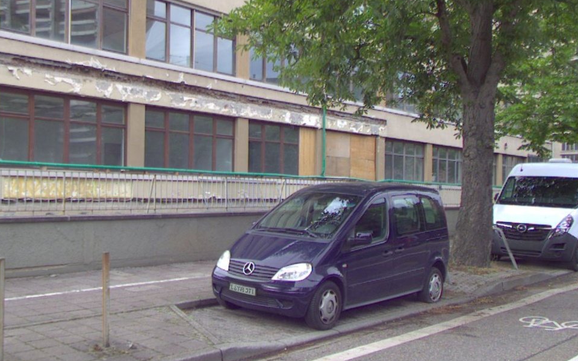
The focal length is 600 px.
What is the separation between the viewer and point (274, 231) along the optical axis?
8110mm

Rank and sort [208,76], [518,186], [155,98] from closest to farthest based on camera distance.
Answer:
[518,186], [155,98], [208,76]

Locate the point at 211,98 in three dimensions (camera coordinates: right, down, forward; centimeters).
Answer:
(-329, -331, 2498)

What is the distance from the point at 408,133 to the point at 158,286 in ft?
99.9

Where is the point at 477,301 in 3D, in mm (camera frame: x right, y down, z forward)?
(2859, 1809, 9842)

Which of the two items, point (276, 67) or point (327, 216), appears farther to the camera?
point (276, 67)

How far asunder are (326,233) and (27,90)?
14513mm

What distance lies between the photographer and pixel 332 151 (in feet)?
105

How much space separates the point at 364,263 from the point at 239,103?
19.1 m

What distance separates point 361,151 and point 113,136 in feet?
45.0

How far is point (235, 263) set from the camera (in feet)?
25.1

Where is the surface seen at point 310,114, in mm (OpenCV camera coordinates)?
(960, -3130, 30163)

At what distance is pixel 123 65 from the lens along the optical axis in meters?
21.4

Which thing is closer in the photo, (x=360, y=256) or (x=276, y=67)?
(x=360, y=256)

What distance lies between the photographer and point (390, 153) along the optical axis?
137ft

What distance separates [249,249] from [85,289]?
2620 mm

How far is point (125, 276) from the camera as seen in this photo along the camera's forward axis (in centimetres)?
964

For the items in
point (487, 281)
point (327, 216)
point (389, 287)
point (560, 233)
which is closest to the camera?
point (389, 287)

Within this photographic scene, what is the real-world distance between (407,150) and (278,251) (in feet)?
113

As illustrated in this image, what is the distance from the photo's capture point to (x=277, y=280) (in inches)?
283

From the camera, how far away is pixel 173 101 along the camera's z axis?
916 inches

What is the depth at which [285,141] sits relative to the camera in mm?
28991

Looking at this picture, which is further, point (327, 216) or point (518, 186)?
point (518, 186)
